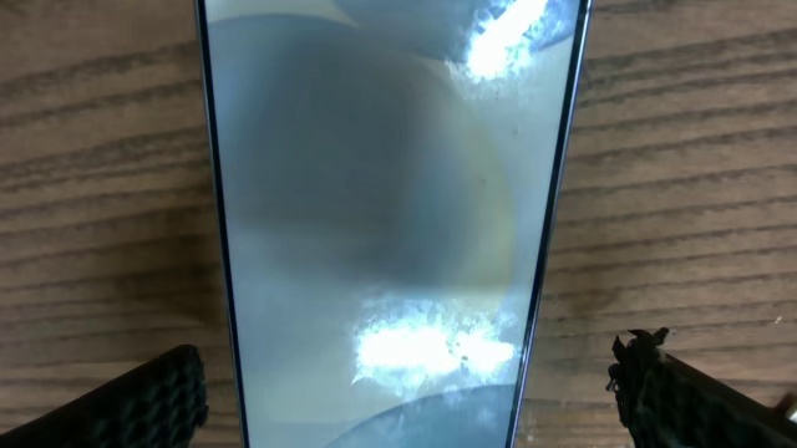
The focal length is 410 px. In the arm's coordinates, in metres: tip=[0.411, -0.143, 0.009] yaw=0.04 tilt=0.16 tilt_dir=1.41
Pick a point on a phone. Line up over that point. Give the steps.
Phone: pixel (389, 103)
Going straight down, the gripper lands at: (395, 349)
Gap right in the picture ≈ -0.002 m
Gap up in the picture ≈ 0.059 m
Picture right, in the arm's axes = (cos(yaw), sin(yaw)) = (cos(0.04), sin(0.04)) = (0.999, 0.040)
Picture up, in the arm's axes = (-sin(yaw), cos(yaw)) = (-0.040, 0.999)
Move = gap right * picture right + gap up * picture up = -0.002 * (0.999, 0.040) + 0.059 * (-0.040, 0.999) = (-0.004, 0.059) m
New position = tip + move = (0.411, -0.143) + (-0.004, 0.059) = (0.407, -0.084) m
Distance to move = sqrt((-0.004)^2 + 0.059^2) = 0.059 m
Already lined up (within 0.02 m)? 0.059 >= 0.02, so no
